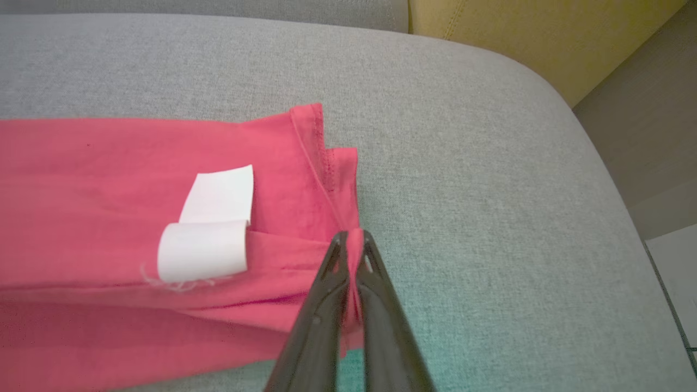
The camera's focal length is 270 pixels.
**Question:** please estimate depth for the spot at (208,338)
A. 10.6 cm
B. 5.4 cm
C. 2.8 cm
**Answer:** A.

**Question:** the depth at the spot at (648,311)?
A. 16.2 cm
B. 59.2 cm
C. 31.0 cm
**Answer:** A.

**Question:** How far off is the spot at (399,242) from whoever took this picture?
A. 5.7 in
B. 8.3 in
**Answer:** A.

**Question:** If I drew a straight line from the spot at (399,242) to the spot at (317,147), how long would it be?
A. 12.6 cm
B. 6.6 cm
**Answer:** B.

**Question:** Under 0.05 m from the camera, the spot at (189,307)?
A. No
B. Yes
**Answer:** A.

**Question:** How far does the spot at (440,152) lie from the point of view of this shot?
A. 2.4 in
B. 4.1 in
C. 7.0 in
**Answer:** C.

